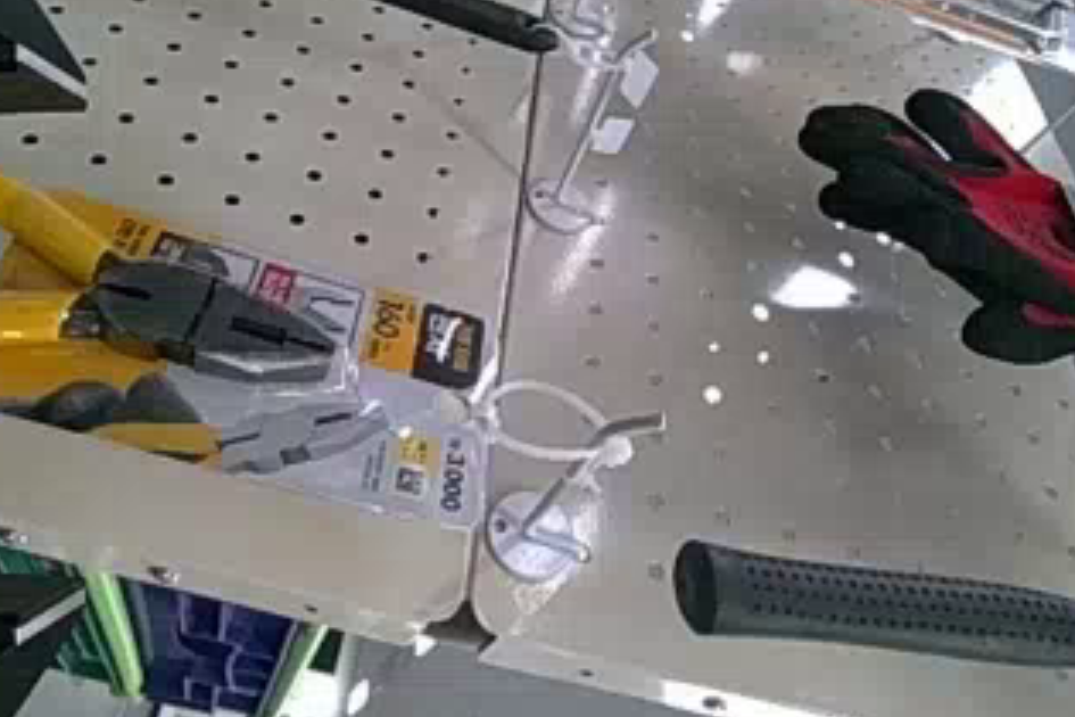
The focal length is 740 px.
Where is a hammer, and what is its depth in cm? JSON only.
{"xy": [899, 599], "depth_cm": 19.9}
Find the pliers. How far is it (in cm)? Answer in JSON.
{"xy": [182, 312], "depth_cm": 18.1}
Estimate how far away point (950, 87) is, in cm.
55.0
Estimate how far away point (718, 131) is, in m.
0.442
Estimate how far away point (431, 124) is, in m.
0.379
